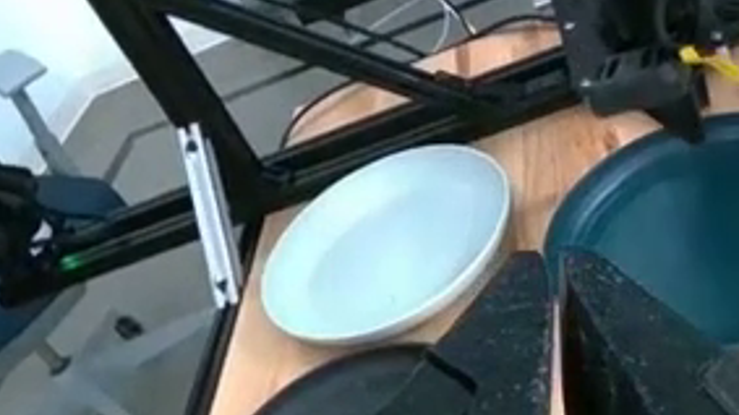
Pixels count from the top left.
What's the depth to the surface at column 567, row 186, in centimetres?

It's about 61.0 centimetres away.

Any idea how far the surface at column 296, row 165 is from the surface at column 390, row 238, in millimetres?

approx 172 millimetres

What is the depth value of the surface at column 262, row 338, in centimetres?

About 64.5 centimetres from the camera.

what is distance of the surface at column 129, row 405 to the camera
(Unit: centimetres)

The surface at column 129, row 405 sits about 209.1 centimetres away.

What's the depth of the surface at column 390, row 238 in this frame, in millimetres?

663 millimetres from the camera.

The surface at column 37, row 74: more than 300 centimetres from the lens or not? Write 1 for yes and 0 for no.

0

